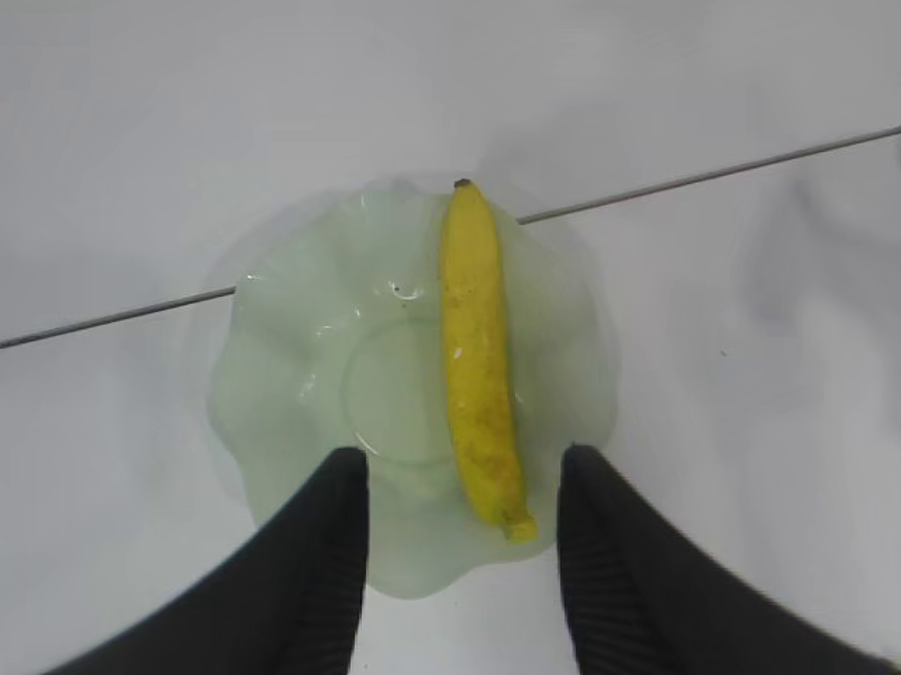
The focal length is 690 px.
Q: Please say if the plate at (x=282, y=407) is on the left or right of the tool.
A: left
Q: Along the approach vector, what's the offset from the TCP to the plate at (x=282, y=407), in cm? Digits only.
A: 24.7
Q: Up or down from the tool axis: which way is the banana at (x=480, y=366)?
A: down
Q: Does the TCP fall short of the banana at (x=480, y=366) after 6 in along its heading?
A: yes
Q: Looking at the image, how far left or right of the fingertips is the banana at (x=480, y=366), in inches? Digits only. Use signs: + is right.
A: 0.5
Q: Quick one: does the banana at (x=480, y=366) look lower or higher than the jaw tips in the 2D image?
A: higher
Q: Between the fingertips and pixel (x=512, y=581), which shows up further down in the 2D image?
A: pixel (x=512, y=581)
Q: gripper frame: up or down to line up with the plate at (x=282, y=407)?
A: down
